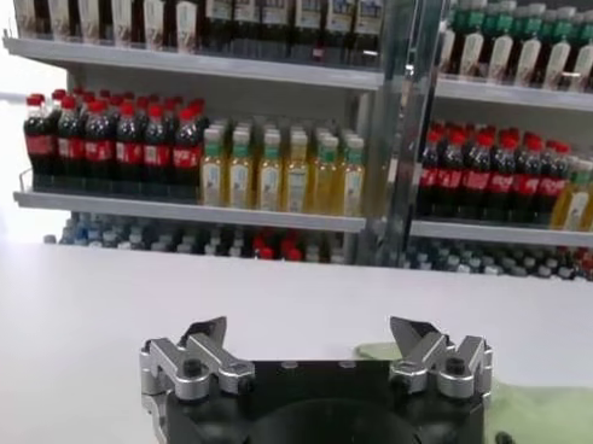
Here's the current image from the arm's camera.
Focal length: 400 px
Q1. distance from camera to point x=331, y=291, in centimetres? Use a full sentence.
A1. In this image, the depth of point x=331, y=291 is roughly 49 centimeters.

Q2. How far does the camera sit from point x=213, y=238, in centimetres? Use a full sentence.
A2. The z-distance from the camera to point x=213, y=238 is 119 centimeters.

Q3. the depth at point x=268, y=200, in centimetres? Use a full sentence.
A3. The range from the camera to point x=268, y=200 is 103 centimeters.

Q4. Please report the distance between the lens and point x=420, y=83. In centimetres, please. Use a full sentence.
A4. From the viewpoint of this photo, point x=420, y=83 is 85 centimeters away.

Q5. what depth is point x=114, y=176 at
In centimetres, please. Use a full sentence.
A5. Point x=114, y=176 lies at roughly 99 centimeters from the camera.

